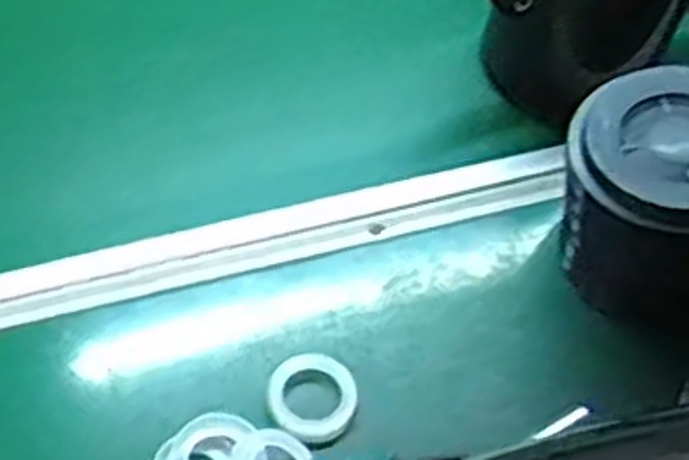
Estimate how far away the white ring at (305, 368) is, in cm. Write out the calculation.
Edges: (314, 353), (315, 445)
Real span: about 6.1 cm
Span in the image = sqrt((315 - 314)^2 + (445 - 353)^2) = 92 px
Focal length: about 1090 px
Depth = focal length * real span / span in the image = 1090 * 6.1 / 92 = 72.3 cm
